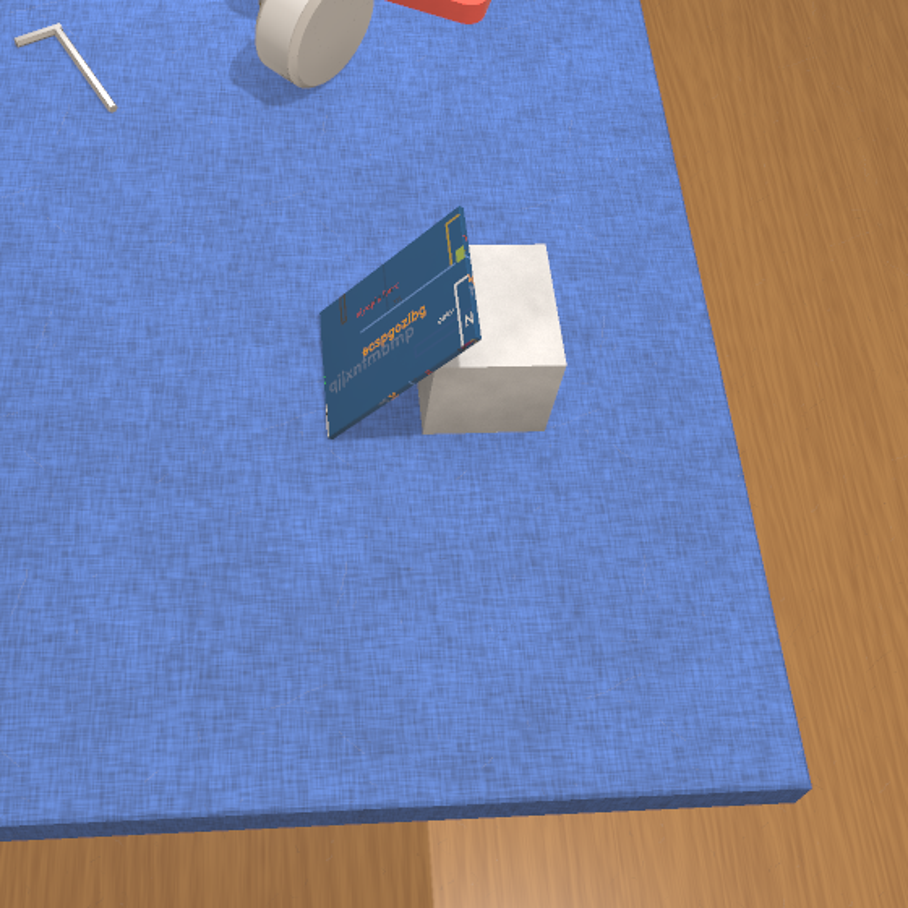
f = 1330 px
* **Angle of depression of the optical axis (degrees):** 58°
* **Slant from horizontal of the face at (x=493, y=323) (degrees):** 0°
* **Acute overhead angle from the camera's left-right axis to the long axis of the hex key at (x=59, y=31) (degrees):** 56°
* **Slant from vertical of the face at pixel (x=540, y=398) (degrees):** 0°
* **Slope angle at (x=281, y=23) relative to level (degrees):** 61°
